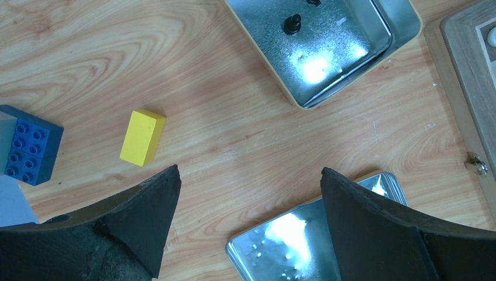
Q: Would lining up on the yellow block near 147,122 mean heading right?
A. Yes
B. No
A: B.
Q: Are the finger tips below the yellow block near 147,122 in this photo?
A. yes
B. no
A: A.
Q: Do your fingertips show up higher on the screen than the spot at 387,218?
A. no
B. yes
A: B.
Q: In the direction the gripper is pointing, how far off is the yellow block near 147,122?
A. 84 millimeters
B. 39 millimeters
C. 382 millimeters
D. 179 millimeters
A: A.
